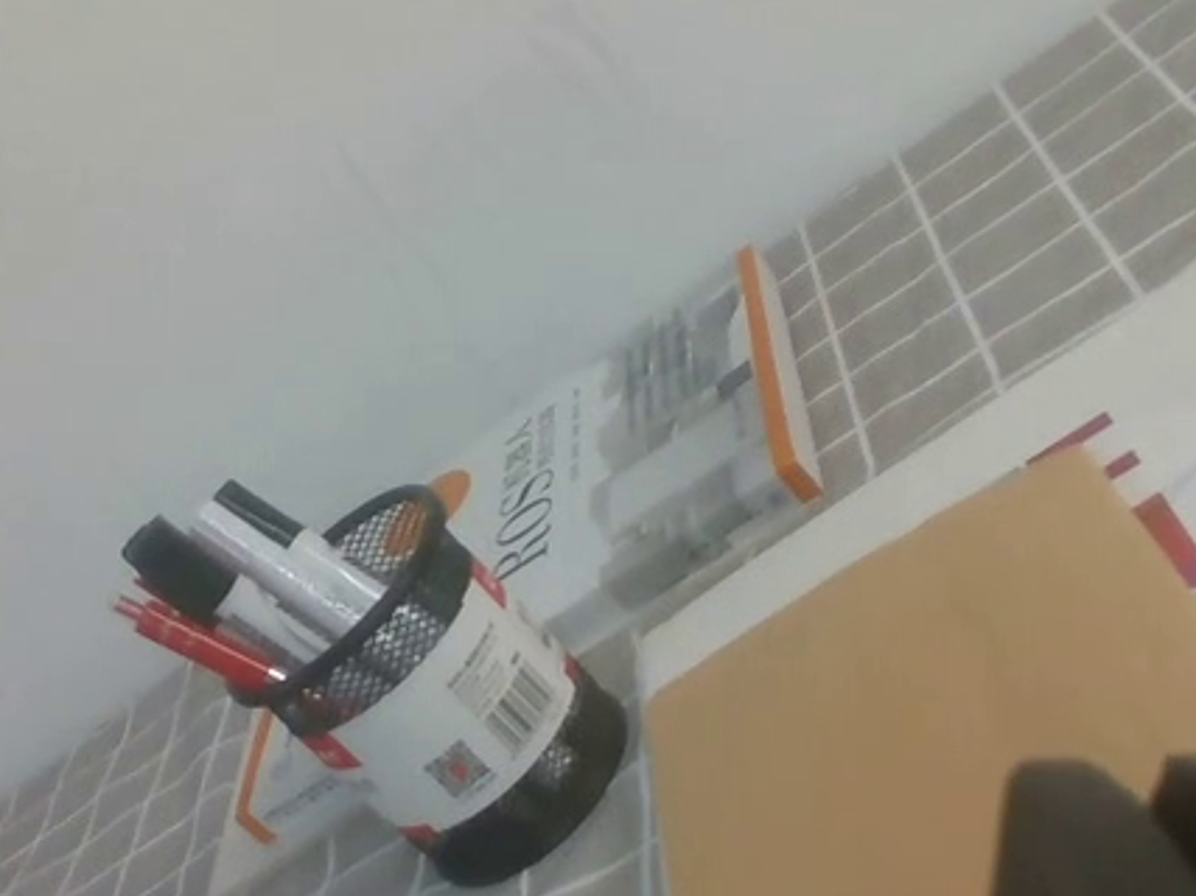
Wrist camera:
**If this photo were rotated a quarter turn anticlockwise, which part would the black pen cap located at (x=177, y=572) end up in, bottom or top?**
bottom

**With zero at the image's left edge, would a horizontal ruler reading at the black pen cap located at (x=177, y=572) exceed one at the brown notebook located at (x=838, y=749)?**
no

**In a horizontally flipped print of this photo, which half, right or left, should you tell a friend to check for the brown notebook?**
left

